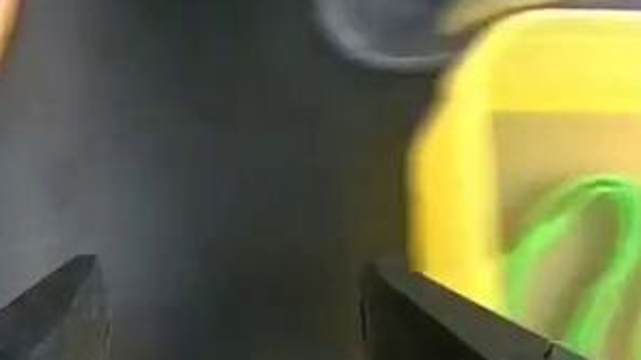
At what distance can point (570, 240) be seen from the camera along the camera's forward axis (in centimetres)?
24.6

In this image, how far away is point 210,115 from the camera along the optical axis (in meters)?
0.235

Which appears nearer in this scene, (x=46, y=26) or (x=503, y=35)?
(x=503, y=35)

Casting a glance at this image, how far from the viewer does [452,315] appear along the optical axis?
0.088 m

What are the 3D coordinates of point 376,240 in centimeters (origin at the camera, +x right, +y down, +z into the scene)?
(1.7, 2.0, 23.8)

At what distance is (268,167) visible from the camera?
0.236 metres

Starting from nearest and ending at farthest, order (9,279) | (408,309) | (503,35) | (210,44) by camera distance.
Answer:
(408,309)
(503,35)
(9,279)
(210,44)

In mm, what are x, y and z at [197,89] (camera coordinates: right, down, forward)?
(-42, -31, 236)

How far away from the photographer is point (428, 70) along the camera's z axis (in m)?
0.251

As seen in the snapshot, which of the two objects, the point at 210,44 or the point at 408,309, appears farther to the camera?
the point at 210,44

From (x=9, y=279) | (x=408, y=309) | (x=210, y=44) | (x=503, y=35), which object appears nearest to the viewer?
(x=408, y=309)

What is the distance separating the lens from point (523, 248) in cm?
24.2

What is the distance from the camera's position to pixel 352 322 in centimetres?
23.2

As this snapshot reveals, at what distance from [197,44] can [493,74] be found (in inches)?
3.72

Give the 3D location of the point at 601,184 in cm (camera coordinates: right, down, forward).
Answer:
(8.8, 0.1, 24.9)

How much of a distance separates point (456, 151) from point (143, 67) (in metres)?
0.108

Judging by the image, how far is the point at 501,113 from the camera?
9.86 inches

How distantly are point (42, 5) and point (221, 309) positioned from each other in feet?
0.396

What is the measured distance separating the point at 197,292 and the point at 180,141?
1.98 inches

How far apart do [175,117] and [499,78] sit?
0.101 m

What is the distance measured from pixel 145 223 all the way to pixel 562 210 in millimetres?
135

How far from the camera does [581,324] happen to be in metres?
0.241

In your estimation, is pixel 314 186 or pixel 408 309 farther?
pixel 314 186
